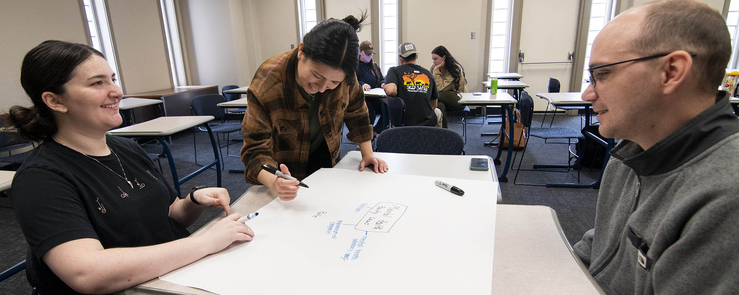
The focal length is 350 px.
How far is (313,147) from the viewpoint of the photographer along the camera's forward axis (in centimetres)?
158

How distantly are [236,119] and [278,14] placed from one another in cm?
224

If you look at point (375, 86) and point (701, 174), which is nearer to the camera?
point (701, 174)

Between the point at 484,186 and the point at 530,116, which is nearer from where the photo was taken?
the point at 484,186

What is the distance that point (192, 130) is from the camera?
19.2 feet

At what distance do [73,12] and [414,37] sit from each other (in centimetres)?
521

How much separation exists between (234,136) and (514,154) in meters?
4.10

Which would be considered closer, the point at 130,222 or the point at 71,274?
the point at 71,274

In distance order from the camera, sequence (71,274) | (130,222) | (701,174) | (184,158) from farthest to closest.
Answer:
1. (184,158)
2. (130,222)
3. (71,274)
4. (701,174)

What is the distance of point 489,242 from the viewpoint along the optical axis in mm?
859

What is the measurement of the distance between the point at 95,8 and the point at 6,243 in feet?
13.5

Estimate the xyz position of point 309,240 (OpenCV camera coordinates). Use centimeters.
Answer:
(-15, 23, 88)

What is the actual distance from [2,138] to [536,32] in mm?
7358

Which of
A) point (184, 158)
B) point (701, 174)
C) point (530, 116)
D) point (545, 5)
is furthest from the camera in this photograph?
point (545, 5)

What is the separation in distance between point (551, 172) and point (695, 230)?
3.29 m

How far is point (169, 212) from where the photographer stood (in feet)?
3.95

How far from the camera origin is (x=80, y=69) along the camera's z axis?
95 centimetres

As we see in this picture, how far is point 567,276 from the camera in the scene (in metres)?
0.77

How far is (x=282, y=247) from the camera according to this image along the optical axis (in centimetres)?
86

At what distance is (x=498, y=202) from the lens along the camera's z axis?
1120mm

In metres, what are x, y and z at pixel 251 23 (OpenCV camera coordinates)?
(-2.29, -2.42, 6.85)

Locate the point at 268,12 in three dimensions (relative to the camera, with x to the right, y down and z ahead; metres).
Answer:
(-1.96, -2.63, 6.84)

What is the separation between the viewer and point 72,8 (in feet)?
15.5
